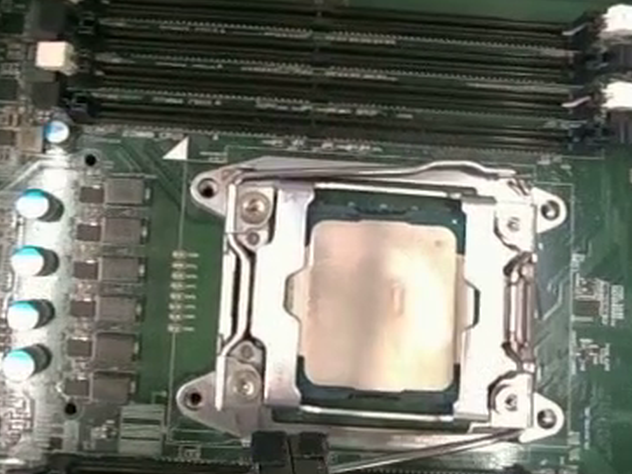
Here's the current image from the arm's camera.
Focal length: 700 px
[request] How far does point (18, 256) lie from the point of view of this shot? Give it in millimeters. Number only.
[reply] 171
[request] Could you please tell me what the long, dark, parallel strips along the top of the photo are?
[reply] They are memory module slots.
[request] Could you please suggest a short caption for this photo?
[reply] CPU socket on a green motherboard
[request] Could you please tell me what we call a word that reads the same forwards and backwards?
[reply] A palindrome
[request] Using depth, how far is point (245, 366) from the point seen at (261, 294)? Give it in millimeters. Number only.
[reply] 19
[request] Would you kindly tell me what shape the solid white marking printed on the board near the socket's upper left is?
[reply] A triangle
